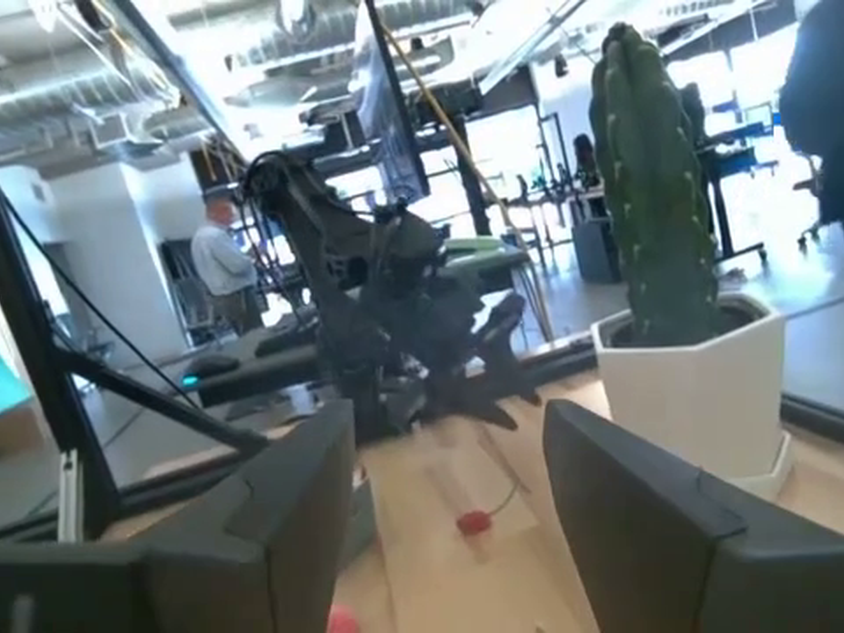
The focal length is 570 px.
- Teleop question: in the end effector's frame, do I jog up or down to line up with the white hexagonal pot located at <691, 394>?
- Down
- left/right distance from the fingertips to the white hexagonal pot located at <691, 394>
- Right by 19.2 cm
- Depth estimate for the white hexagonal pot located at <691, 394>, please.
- About 40.0 cm
